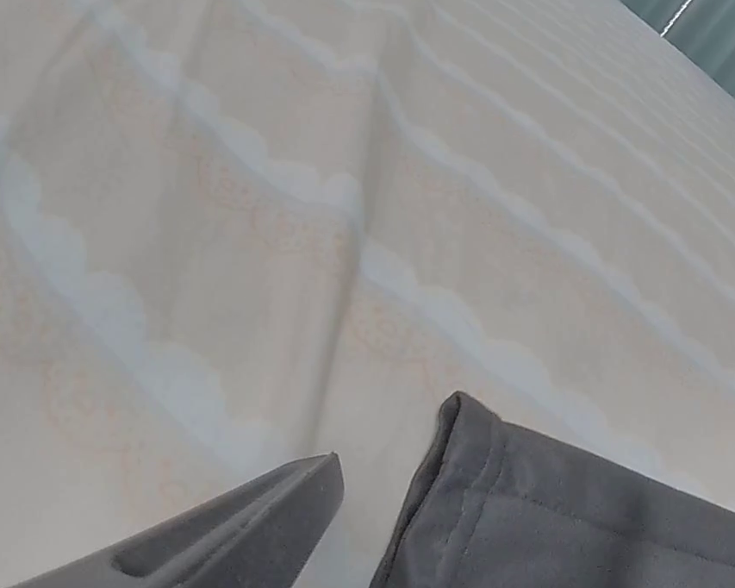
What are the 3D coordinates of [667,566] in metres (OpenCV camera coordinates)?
(0.085, 0.091, 0.108)

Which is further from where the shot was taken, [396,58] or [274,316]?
[396,58]

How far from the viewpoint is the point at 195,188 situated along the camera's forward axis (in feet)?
0.494

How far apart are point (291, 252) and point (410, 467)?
7.2 centimetres

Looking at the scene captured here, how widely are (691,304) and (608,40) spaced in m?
0.471

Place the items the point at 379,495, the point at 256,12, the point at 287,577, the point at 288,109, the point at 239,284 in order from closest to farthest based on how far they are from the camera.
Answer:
the point at 287,577 → the point at 379,495 → the point at 239,284 → the point at 288,109 → the point at 256,12

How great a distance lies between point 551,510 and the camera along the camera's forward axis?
4.53 inches

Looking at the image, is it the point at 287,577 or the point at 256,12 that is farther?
the point at 256,12

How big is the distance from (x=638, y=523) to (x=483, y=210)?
0.135 metres

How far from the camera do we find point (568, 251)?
18.7 centimetres

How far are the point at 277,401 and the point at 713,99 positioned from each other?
0.846 m

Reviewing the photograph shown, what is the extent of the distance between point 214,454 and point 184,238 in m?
0.064

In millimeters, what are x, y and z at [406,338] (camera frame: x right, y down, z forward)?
(11, 14, 140)

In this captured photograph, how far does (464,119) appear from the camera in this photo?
0.223m

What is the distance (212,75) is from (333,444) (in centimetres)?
15.6

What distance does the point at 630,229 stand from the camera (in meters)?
0.214

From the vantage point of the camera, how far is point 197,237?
14.0 centimetres

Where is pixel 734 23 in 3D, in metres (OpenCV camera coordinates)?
(0.956, -0.769, 0.809)

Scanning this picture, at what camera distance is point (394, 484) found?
0.115 m

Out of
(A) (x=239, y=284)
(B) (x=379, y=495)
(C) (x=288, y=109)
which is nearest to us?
(B) (x=379, y=495)

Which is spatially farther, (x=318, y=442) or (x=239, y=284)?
(x=239, y=284)

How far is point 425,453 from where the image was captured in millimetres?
121

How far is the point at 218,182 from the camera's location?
15.5 centimetres
